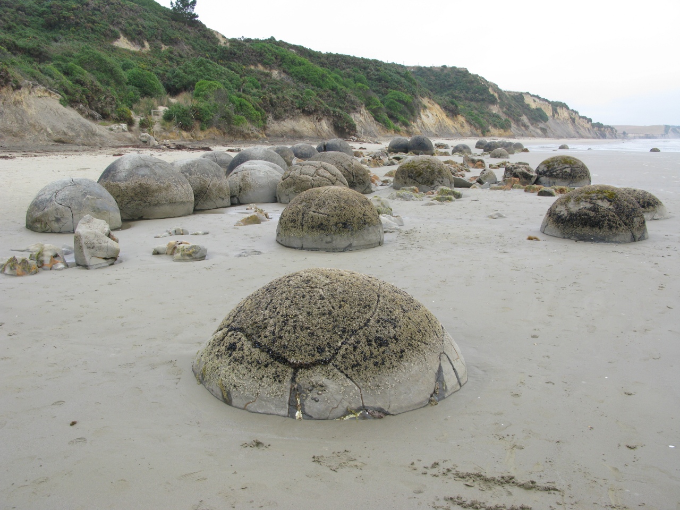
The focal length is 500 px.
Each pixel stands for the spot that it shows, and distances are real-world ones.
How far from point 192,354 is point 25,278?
2874mm

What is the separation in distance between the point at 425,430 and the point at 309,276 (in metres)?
1.14

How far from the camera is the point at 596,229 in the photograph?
698 cm

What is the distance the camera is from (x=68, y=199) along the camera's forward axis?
7.46 m

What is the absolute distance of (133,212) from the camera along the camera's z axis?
8555mm

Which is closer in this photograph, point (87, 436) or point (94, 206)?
point (87, 436)

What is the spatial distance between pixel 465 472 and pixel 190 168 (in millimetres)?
8677

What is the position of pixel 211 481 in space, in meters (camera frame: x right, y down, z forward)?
(-0.59, 1.03, 2.28)

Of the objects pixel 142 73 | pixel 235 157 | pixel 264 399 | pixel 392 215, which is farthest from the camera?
pixel 142 73

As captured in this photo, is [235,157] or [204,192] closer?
[204,192]

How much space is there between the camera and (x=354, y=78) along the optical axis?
5066 cm

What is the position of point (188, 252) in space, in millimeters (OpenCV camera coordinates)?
(-1847, -36, 6125)

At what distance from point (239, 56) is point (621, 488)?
42831mm

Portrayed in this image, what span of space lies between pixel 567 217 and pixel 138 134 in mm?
19435

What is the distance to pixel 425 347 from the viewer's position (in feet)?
9.87

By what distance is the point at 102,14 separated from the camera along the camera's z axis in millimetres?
34031

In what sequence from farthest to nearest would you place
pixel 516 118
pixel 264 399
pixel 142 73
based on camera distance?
1. pixel 516 118
2. pixel 142 73
3. pixel 264 399

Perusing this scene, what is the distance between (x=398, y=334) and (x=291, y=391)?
0.69m

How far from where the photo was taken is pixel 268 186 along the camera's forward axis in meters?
10.8

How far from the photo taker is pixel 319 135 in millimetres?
33625

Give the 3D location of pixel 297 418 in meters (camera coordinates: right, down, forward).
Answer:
(-0.23, 0.89, 2.73)

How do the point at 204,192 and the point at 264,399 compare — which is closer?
the point at 264,399

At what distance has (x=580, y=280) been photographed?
5.35 m
